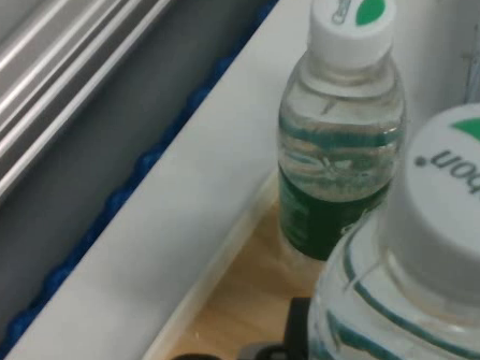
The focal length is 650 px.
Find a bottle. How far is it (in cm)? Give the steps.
Pixel: (340, 131)
Edges: (279, 116), (403, 123)
Size in the image = √((403 − 279)² + (123 − 116)²) = 124 px
True size ≈ 5.3 cm
Depth = focal length × true size ÷ size in the image = 650 × 5.3 ÷ 124 = 27.8 cm
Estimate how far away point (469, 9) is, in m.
0.490
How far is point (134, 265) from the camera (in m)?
0.393
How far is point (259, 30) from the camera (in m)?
0.482
